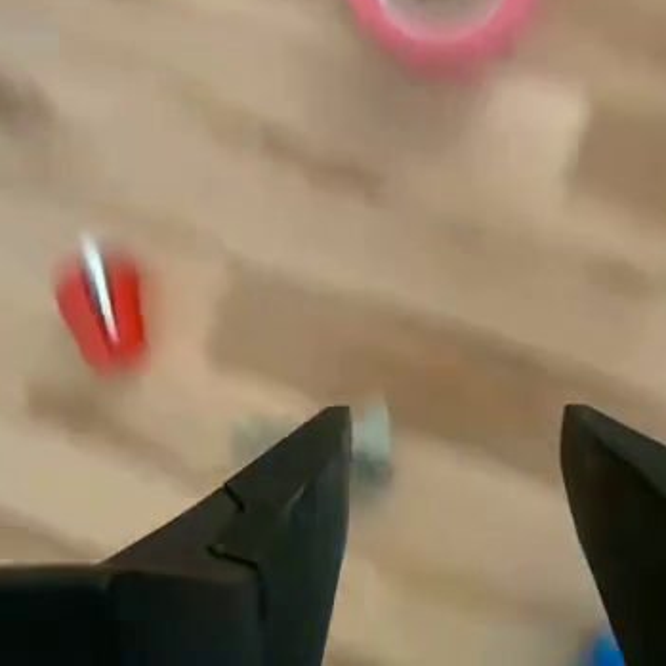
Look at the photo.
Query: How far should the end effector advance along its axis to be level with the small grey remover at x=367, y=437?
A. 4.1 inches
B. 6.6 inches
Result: A
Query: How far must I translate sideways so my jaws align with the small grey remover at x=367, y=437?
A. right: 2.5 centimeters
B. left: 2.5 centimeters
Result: B
